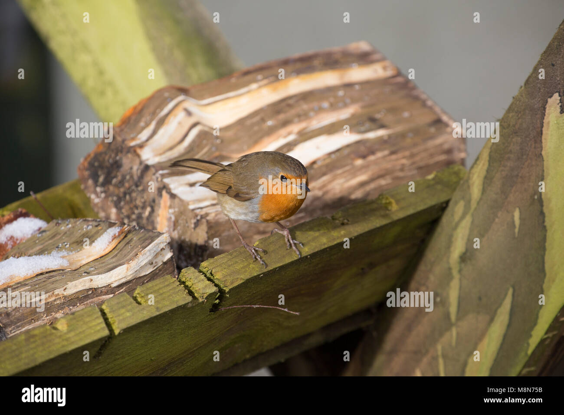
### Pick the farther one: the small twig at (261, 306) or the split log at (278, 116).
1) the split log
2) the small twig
1)

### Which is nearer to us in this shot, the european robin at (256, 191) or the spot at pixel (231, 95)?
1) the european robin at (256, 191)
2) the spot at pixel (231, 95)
1)

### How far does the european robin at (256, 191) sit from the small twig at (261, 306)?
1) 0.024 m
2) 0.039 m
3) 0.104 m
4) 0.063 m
3)

